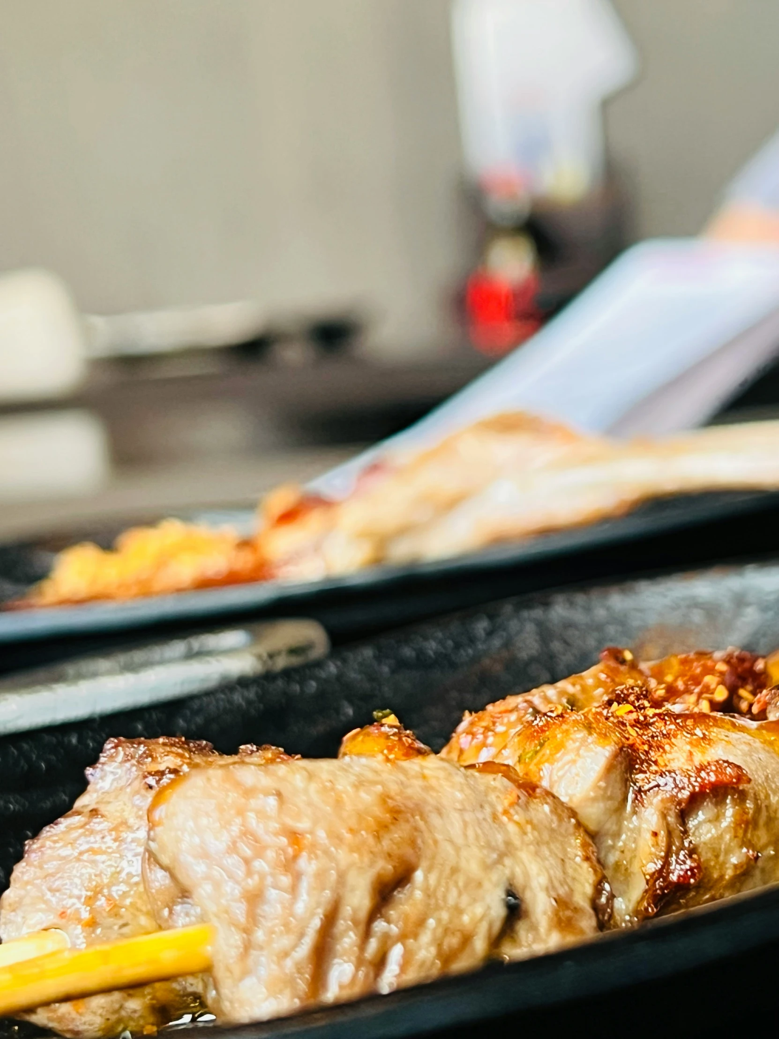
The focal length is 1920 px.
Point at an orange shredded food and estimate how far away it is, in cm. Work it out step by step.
Pixel: (150, 565)
Edges: (33, 588), (256, 549)
Apparent size = √((256 − 33)² + (588 − 549)²) = 226 px
Physical size ≈ 4.1 cm
Depth = focal length × physical size / apparent size = 1920 × 4.1 / 226 = 34.8 cm
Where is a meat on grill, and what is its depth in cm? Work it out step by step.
Pixel: (368, 875)
Edges: (171, 875), (602, 872)
Apparent size = √((602 − 171)² + (875 − 872)²) = 431 px
Physical size ≈ 4.7 cm
Depth = focal length × physical size / apparent size = 1920 × 4.7 / 431 = 20.9 cm
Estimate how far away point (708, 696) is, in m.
0.242
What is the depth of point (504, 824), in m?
0.217
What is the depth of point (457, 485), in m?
0.350
